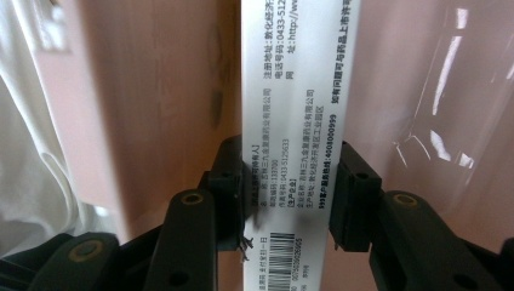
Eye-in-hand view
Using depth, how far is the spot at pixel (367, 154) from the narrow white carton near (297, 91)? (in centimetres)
Close to 12.1 centimetres.

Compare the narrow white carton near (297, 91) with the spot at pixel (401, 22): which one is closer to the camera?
The narrow white carton near (297, 91) is closer.

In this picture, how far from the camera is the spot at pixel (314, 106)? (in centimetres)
Maybe 7.7 centimetres.

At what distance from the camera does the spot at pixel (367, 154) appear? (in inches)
It's 6.9 inches away.

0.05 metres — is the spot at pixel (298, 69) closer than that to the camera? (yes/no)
no

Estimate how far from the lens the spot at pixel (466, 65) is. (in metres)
Around 0.143 metres.

